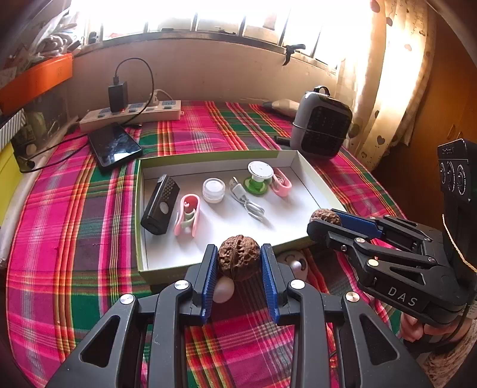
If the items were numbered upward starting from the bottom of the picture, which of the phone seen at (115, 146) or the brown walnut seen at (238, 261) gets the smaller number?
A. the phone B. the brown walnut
B. the brown walnut
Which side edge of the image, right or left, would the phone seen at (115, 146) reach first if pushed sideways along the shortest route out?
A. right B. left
B. left
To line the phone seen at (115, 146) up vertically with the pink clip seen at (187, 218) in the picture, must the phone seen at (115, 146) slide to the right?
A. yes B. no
A. yes
